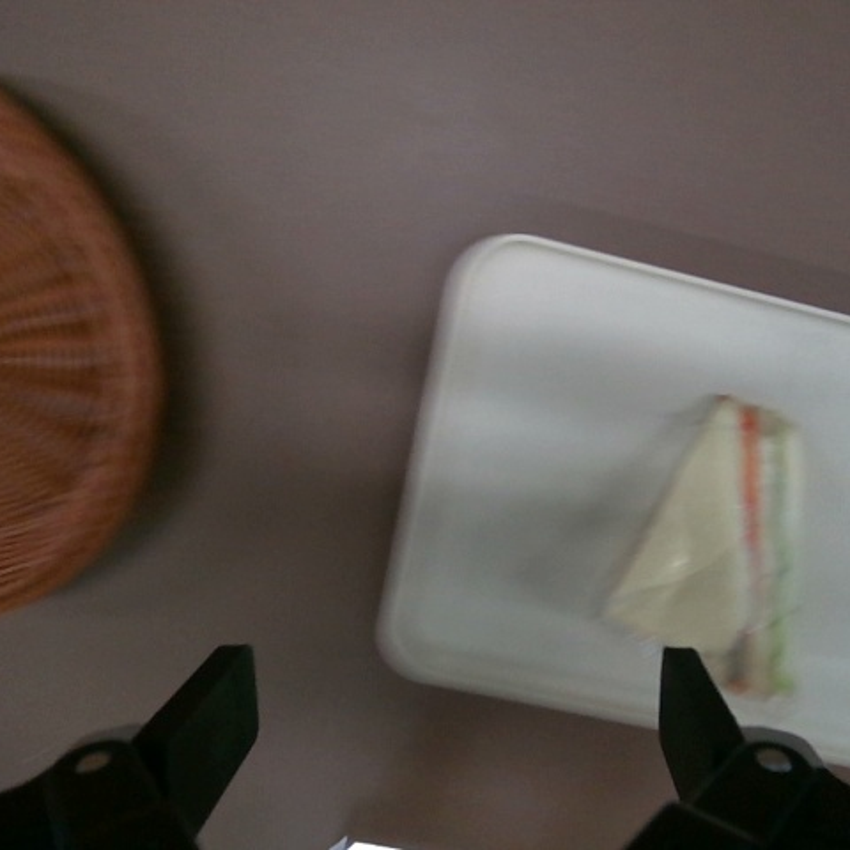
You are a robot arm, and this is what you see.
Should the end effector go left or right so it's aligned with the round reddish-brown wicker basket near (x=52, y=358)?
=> left
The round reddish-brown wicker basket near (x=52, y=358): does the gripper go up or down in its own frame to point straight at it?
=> up
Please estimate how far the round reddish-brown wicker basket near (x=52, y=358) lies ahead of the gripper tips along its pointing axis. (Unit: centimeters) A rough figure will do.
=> 21
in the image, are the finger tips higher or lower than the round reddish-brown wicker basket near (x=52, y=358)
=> lower
